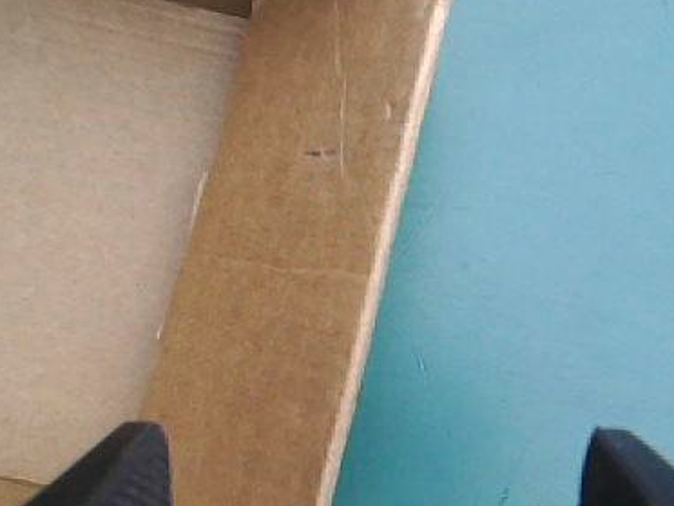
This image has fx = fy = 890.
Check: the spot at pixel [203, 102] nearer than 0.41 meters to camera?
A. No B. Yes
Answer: B
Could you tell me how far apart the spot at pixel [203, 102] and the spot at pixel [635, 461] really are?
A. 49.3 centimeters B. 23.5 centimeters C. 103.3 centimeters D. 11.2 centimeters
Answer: B
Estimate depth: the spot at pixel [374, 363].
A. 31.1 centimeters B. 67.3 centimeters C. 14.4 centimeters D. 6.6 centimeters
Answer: A
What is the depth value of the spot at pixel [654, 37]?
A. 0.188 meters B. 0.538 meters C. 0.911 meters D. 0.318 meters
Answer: D
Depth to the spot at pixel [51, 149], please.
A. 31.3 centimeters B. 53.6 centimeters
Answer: A
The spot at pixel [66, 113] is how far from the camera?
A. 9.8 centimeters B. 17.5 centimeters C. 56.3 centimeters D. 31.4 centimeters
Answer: D
